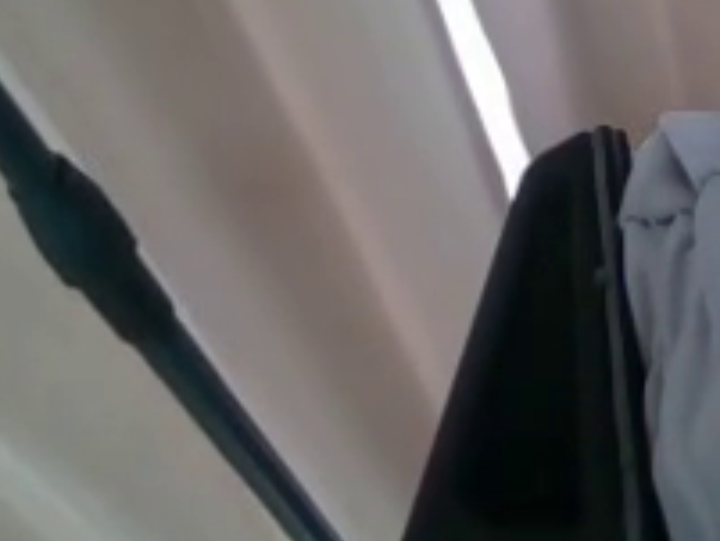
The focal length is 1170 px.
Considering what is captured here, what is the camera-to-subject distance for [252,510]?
3.516 ft

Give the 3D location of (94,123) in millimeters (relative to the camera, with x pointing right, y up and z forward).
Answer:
(-139, 80, 653)

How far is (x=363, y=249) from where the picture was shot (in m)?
0.827

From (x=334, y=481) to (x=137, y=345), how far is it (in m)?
0.492

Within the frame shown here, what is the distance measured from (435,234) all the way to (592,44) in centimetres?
17.6

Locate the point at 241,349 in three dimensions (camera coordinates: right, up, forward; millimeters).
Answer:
(-79, -51, 826)

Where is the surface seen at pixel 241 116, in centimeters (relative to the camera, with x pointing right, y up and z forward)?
(-6.9, 9.3, 71.3)

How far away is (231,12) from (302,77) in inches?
2.18

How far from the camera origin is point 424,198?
746 mm

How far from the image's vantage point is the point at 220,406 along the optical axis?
55.7 cm

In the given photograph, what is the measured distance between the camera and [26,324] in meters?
0.810

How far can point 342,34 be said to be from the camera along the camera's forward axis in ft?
2.101

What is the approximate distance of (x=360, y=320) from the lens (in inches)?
34.66

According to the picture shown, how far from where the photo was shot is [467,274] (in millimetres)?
797

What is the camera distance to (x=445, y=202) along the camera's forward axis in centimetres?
74.2
